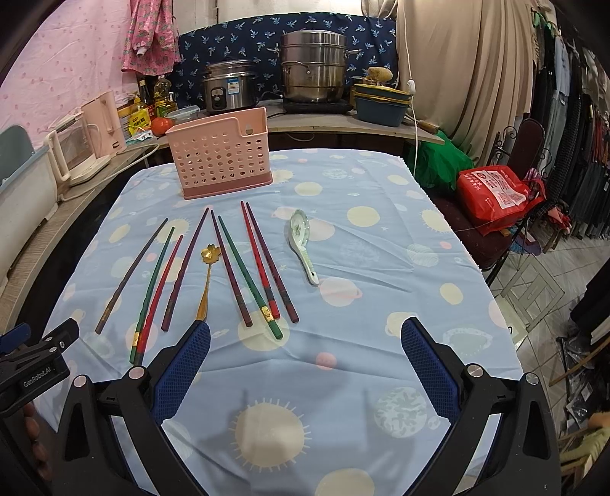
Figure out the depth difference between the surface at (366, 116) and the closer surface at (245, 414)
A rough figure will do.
Estimated 58 cm.
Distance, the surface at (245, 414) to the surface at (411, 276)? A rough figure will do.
About 24 cm apart.
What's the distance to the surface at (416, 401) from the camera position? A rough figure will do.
Its depth is about 17 cm.
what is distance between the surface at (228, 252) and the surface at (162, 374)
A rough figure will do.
I get 26 cm.
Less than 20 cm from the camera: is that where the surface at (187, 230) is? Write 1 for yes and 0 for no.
0
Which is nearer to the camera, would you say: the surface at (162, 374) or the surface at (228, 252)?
The surface at (162, 374) is in front.
